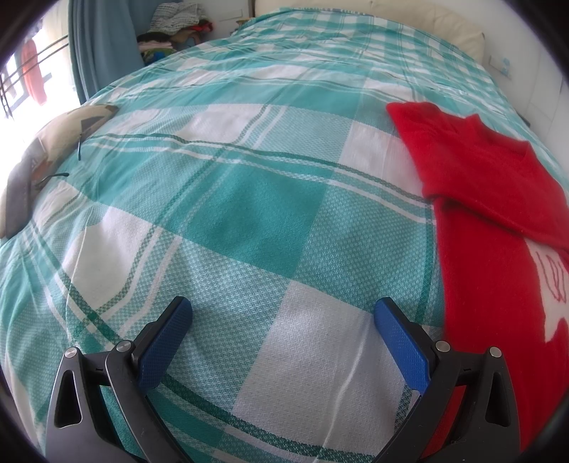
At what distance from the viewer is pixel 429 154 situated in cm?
14.5

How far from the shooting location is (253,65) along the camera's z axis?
326mm

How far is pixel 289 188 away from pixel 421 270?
0.097 metres

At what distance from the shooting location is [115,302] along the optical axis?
4.04 inches

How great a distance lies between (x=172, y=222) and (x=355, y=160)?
14.2cm

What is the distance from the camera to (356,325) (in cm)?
9.0

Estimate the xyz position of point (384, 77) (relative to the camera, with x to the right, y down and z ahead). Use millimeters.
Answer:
(182, -281, 283)

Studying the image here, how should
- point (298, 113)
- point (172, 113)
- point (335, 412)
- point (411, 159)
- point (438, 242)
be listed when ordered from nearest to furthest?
point (335, 412), point (438, 242), point (411, 159), point (298, 113), point (172, 113)

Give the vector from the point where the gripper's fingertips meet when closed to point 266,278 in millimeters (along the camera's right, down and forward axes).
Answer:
(-7, -14, -25)

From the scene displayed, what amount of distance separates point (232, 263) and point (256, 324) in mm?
35

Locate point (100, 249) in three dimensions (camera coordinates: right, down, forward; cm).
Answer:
(-13.6, 1.0, 12.4)

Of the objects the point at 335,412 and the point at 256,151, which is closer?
the point at 335,412

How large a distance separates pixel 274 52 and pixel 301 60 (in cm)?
18.8

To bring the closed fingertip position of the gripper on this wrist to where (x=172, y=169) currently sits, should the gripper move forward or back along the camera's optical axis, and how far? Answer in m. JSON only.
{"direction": "forward", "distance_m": 0.030}

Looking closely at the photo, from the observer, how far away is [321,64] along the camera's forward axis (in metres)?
0.312

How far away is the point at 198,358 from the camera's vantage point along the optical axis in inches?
3.37

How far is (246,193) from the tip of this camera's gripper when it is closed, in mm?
67

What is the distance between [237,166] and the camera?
15.6cm

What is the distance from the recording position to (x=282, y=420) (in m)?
0.068

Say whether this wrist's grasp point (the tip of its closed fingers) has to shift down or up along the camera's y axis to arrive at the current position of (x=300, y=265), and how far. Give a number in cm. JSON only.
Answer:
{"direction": "up", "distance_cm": 2.0}

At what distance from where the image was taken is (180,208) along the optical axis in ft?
0.443

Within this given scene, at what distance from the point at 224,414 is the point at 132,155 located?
0.802 ft

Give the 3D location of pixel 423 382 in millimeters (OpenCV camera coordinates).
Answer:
(47, 48, 49)

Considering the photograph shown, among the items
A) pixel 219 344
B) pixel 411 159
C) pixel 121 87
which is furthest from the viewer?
pixel 121 87

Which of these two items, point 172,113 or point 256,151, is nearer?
point 256,151

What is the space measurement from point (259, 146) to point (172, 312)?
14.2 centimetres

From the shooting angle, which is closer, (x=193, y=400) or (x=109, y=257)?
(x=193, y=400)
